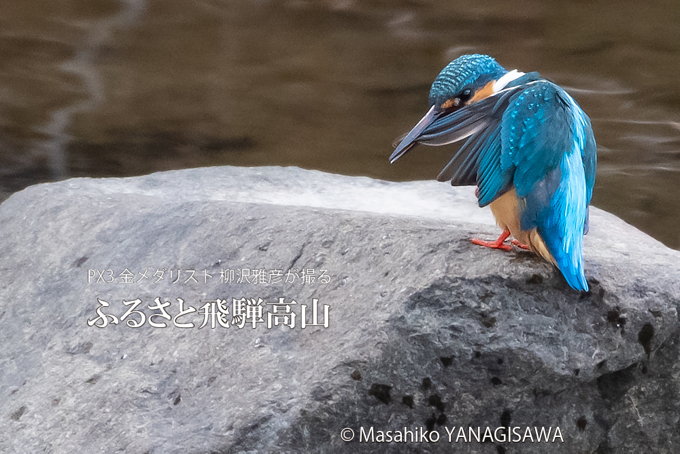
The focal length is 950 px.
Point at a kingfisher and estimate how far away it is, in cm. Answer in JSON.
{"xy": [516, 156], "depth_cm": 41.6}
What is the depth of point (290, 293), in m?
0.477
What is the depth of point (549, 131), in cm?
41.8
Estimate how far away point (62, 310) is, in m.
0.528
